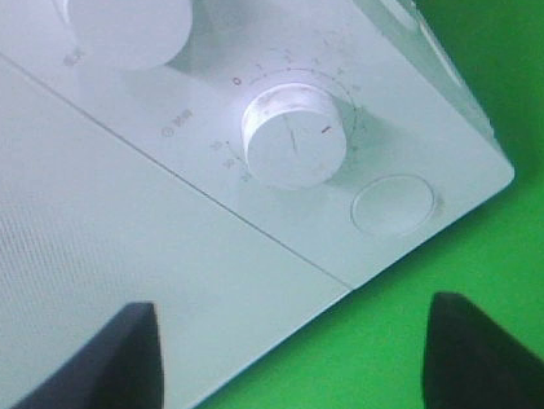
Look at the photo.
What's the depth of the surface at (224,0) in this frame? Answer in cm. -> Estimated at 20.6 centimeters.
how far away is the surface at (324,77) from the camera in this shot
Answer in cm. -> The surface at (324,77) sits about 22.7 centimeters away.
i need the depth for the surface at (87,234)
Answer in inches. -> Around 10.6 inches.
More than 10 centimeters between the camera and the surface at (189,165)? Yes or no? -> yes
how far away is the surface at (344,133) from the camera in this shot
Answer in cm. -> I'd say 22.6 centimeters.
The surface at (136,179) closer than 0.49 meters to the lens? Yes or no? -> yes
